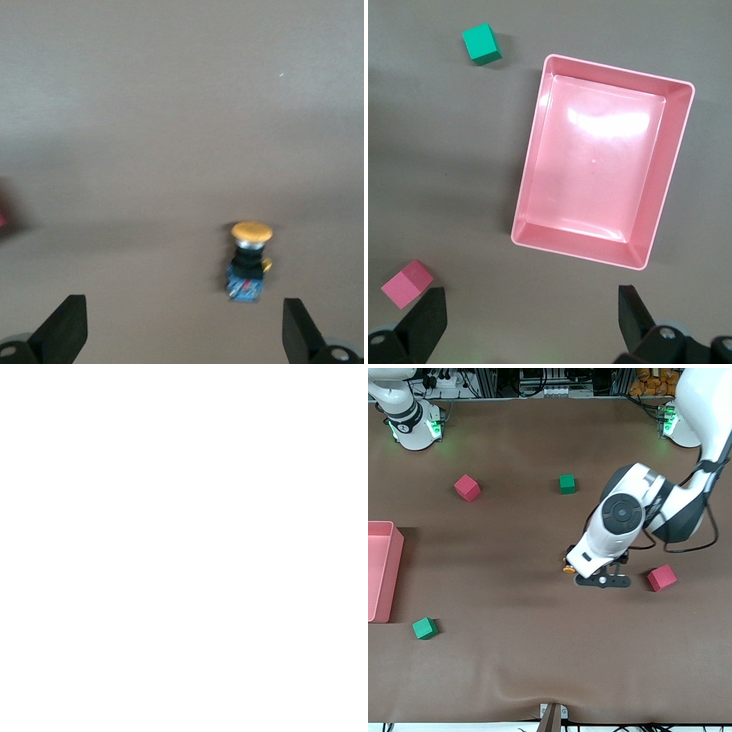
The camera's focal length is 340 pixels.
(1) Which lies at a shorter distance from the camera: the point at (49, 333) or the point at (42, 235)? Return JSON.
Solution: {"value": "point at (49, 333)"}
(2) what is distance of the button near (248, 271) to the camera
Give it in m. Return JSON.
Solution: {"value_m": 0.326}
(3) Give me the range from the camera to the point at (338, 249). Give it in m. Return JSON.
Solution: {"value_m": 0.348}
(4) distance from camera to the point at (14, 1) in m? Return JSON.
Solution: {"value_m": 0.313}
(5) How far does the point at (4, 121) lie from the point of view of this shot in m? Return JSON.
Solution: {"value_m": 0.336}
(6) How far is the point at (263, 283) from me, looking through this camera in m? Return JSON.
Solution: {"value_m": 0.361}
